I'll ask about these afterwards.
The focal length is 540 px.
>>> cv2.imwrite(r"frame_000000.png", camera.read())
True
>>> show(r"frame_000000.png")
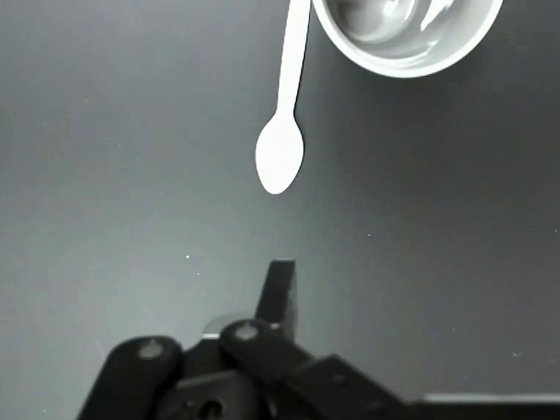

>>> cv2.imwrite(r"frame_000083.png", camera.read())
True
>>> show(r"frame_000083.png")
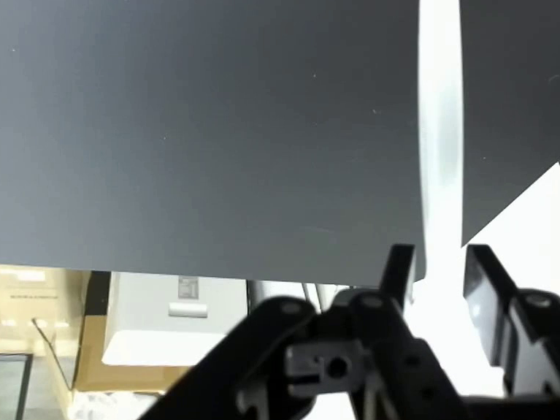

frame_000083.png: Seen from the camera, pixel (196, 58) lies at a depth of 36.2 cm.
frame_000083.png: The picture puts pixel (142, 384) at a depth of 185.2 cm.
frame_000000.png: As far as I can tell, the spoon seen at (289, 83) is 36.3 cm from the camera.
